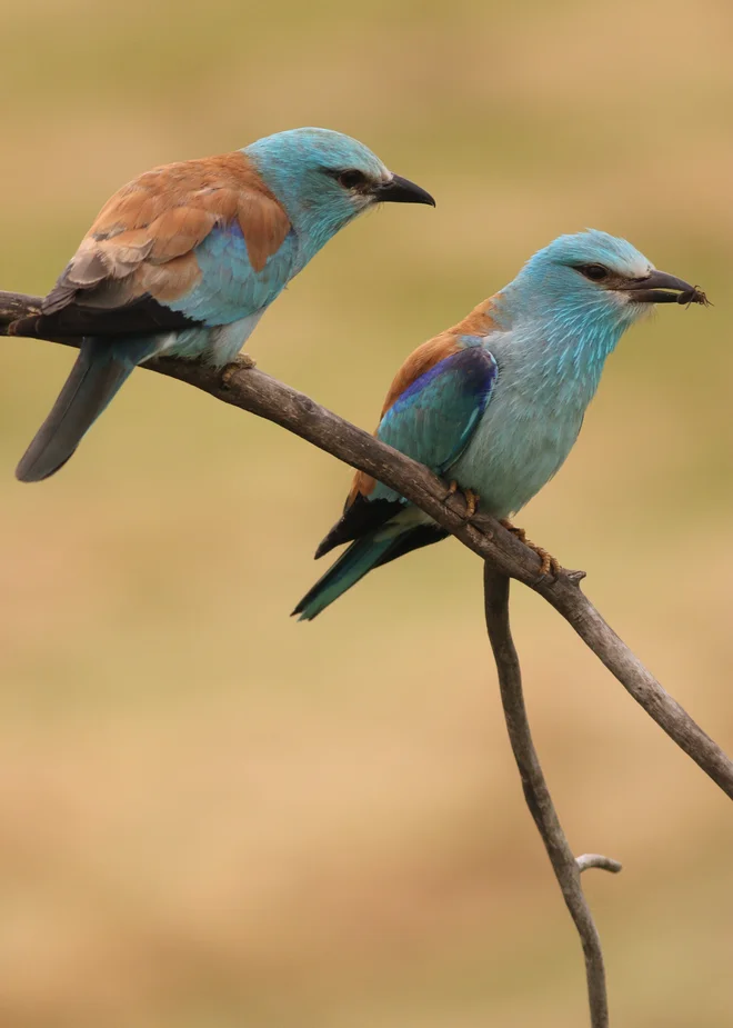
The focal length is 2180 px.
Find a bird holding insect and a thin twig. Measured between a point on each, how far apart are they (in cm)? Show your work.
Bird holding insect: at (500, 397), depth ≈ 129.5 cm
Thin twig: at (540, 791), depth ≈ 111.1 cm
Offset across the image ≈ 21.1 cm
Depth offset = 129.5 − 111.1 = 18.4 cm
Distance = √(offset across the image² + depth offset²) = √(21.1² + 18.4²) = 28.0 cm
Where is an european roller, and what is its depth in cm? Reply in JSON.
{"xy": [194, 265], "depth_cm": 114.6}
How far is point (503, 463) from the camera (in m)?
1.283
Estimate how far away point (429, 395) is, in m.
1.289
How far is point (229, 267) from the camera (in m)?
1.162
